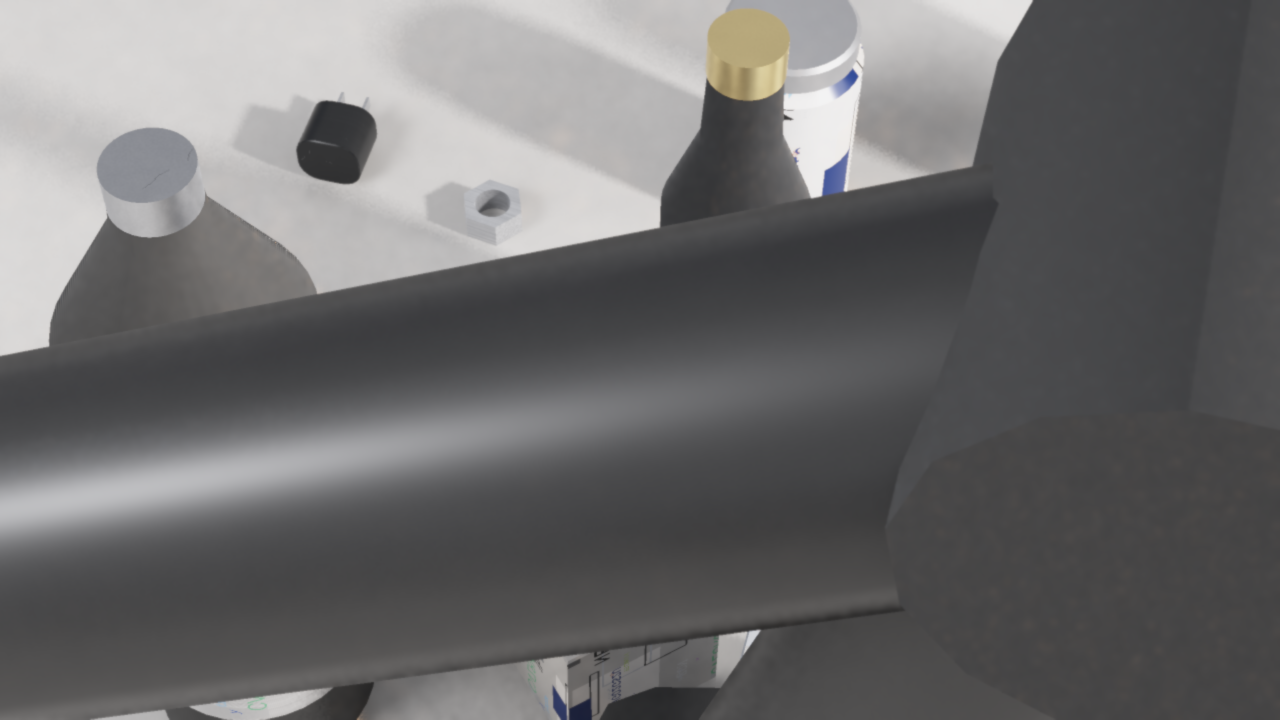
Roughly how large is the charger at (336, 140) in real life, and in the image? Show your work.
Real size ≈ 3.8 cm
Edge pixels: (320, 179), (352, 104)
Apparent size = sqrt((352 - 320)^2 + (179 - 104)^2) = 82 px
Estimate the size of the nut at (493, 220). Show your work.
Real size ≈ 3.2 cm
Edge pixels: (489, 179), (496, 245)
Apparent size = sqrt((496 - 489)^2 + (245 - 179)^2) = 66 px
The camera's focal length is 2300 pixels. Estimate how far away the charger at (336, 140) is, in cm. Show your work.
Distance = focal length * real size / apparent size = 2300 * 3.8 / 82 = 106.6 cm
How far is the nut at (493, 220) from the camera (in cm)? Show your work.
Distance = focal length * real size / apparent size = 2300 * 3.2 / 66 = 111.5 cm
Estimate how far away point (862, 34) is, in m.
1.156
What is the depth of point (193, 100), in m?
1.123
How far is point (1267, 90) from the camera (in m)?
0.397
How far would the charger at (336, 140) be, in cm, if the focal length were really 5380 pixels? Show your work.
Distance = focal length * real size / apparent size = 5380 * 3.8 / 82 = 249.3 cm
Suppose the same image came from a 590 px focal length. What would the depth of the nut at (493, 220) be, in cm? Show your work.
Distance = focal length * real size / apparent size = 590 * 3.2 / 66 = 28.6 cm
